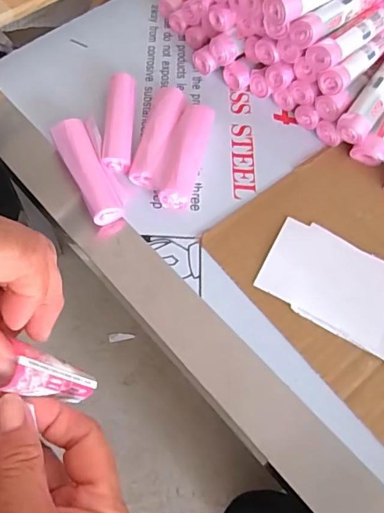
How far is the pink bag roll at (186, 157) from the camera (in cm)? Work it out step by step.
Edge pixels: (200, 105), (168, 209)
Physical span ≈ 11.0 cm
Span in pixels = √((200 - 168)² + (209 - 105)²) = 109 px
Focal length ≈ 450 px
Depth = focal length · physical span / span in pixels = 450 · 11.0 / 109 = 45.4 cm
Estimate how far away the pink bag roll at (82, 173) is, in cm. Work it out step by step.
Edge pixels: (62, 120), (113, 223)
Physical span ≈ 11.3 cm
Span in pixels = √((113 - 62)² + (223 - 120)²) = 115 px
Depth = focal length · physical span / span in pixels = 450 · 11.3 / 115 = 44.2 cm
